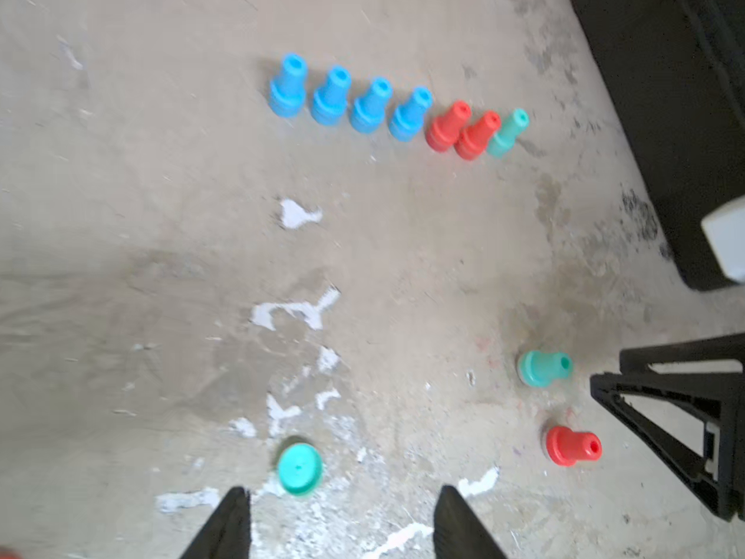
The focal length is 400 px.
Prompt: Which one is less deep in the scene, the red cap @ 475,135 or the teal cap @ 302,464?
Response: That would be the teal cap.

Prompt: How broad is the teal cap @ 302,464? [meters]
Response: Probably around 0.026 m.

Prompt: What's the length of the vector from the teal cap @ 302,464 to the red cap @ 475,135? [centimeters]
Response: It's about 27.8 cm.

